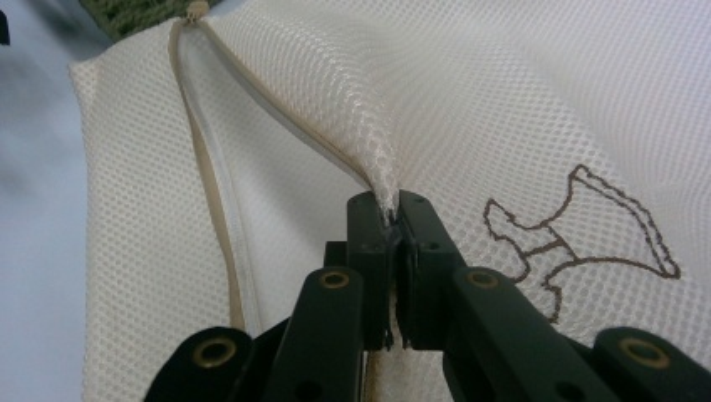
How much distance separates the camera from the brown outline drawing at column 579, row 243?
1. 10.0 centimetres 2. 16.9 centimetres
2. 16.9 centimetres
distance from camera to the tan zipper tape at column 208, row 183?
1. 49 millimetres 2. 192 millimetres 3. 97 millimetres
2. 192 millimetres
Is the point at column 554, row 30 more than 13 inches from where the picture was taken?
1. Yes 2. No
2. No
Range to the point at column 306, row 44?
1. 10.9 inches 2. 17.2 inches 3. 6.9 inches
3. 6.9 inches
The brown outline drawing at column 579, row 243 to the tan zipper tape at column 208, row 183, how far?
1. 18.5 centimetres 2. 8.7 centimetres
1. 18.5 centimetres
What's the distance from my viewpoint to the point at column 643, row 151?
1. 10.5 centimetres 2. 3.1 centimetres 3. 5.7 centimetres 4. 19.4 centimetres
4. 19.4 centimetres
